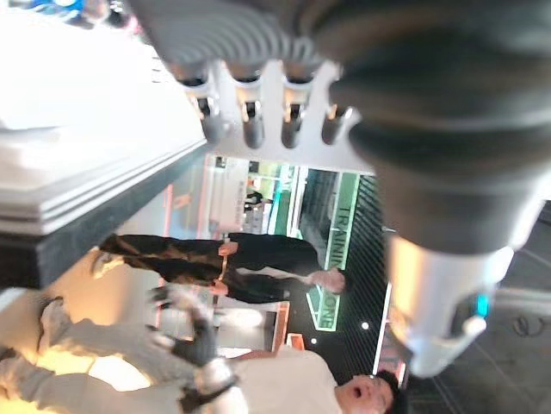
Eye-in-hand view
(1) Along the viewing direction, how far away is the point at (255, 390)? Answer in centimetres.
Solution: I'd say 92.8 centimetres.
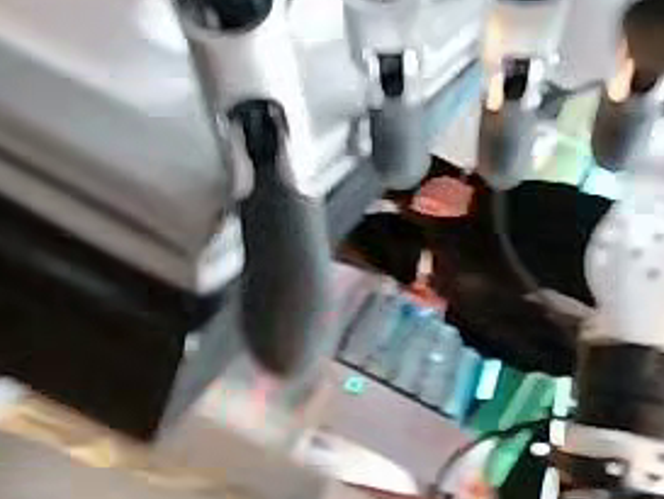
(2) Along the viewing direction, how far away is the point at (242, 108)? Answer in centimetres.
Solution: I'd say 10.5 centimetres.
